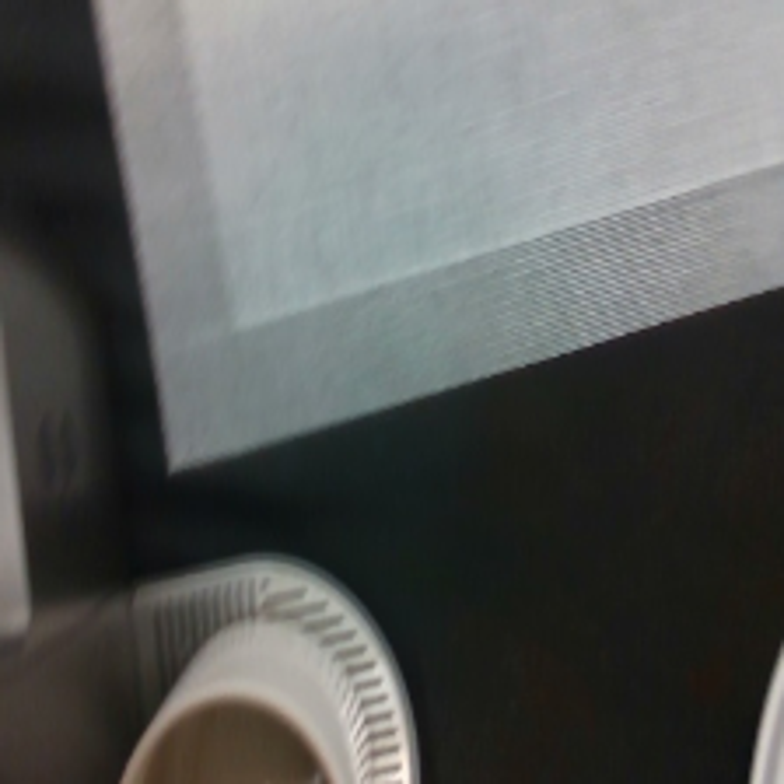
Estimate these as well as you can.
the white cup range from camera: 12.8 inches
